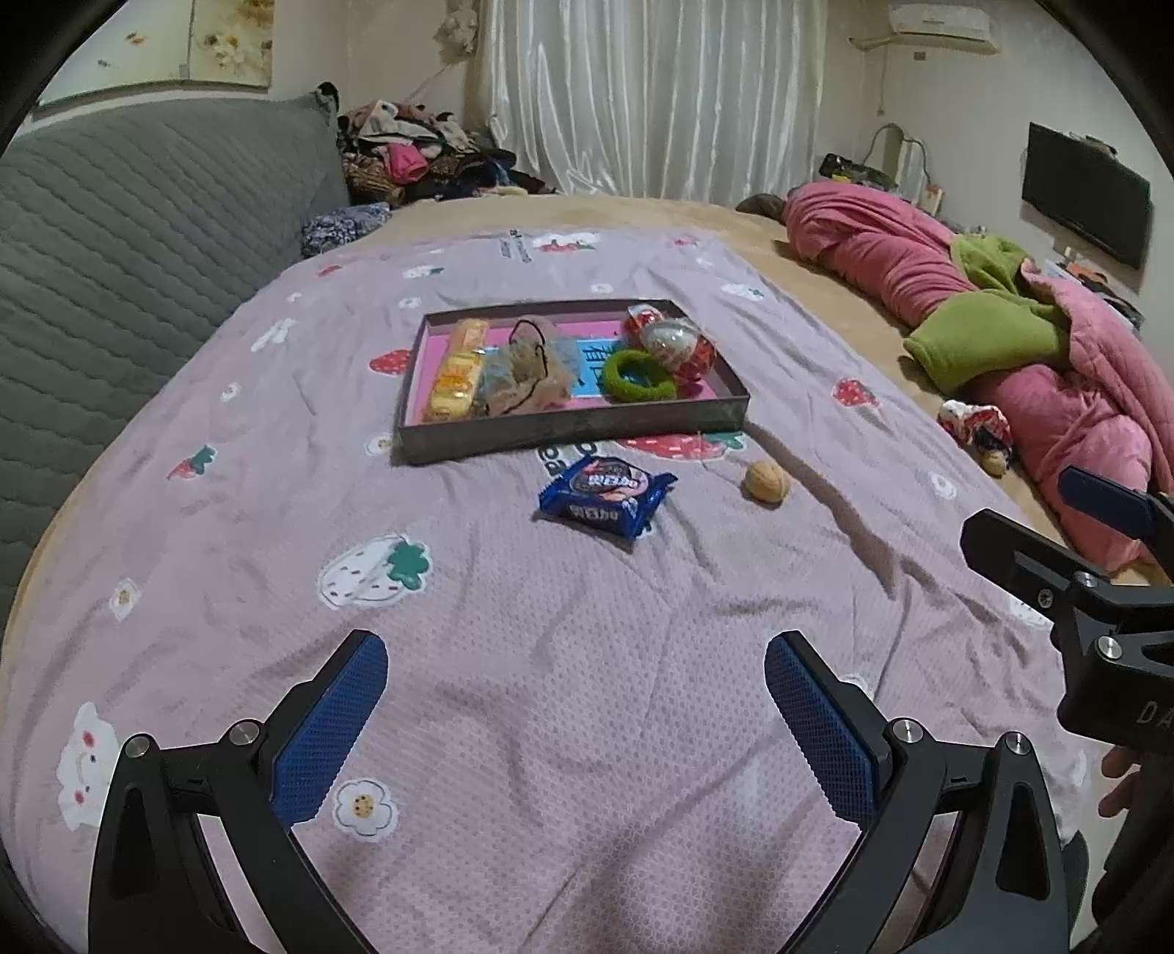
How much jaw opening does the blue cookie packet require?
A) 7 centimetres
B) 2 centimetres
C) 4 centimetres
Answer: A
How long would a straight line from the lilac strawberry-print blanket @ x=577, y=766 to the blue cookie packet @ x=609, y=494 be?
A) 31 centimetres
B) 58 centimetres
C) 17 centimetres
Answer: C
